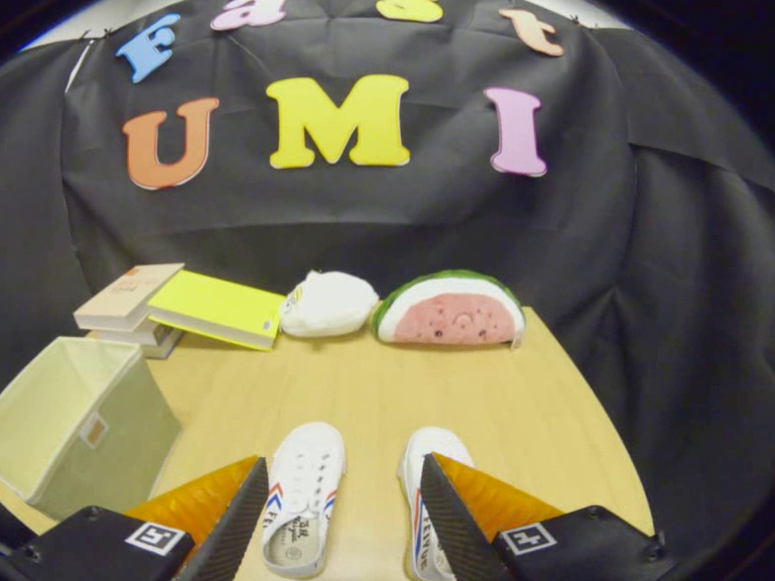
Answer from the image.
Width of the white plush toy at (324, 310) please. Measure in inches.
roughly 7.1 in

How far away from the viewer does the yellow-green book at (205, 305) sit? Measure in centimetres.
roughly 58.0 cm

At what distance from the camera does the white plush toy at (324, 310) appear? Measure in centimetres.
roughly 58.0 cm

